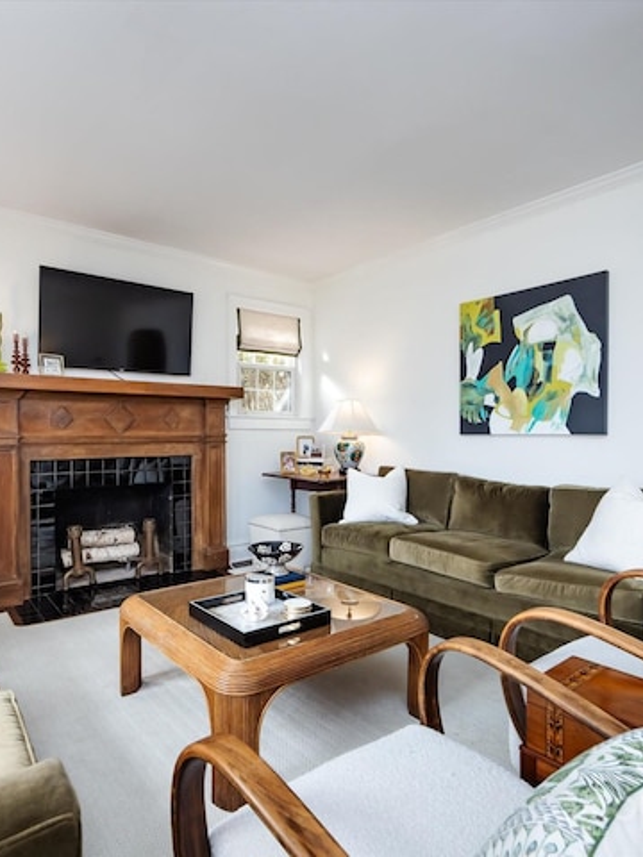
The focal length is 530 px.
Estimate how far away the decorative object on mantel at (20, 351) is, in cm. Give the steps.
Edges: (20, 334), (20, 373)
Actual size ≈ 26.1 cm
Size in the image = 373 - 334 = 39 px
Distance from the camera = focal length * actual size / size in the image = 530 * 26.1 / 39 = 354.7 cm
